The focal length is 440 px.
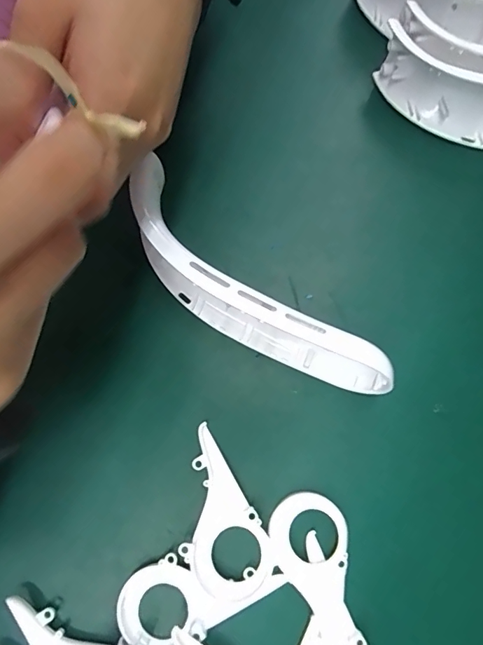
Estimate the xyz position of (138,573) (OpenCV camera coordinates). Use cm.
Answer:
(-5.8, 14.1, 24.6)

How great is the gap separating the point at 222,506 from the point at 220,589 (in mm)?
44

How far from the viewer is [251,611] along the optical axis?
0.244 metres

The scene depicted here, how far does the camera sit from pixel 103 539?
25.1 cm

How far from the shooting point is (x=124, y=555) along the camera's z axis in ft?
0.817

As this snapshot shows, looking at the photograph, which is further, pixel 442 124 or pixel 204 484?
pixel 442 124

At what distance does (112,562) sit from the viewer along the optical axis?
0.816 feet

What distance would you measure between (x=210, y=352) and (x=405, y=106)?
22.1cm

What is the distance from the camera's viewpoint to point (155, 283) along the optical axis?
11.26 inches

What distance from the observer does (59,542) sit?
252 mm

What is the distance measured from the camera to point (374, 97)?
326 millimetres

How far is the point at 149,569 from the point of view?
24.7 centimetres

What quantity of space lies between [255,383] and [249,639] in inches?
5.52

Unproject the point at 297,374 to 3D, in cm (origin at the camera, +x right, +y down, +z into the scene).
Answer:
(3.5, 3.3, 27.6)

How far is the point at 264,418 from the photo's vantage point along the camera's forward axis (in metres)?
0.274

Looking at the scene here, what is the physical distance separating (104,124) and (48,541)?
9.22 inches

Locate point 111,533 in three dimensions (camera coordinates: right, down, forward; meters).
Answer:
(-0.075, 0.121, 0.252)

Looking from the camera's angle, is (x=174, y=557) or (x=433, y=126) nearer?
(x=174, y=557)

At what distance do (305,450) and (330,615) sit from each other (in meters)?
0.088

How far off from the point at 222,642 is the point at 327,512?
3.56 inches

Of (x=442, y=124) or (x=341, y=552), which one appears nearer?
(x=341, y=552)
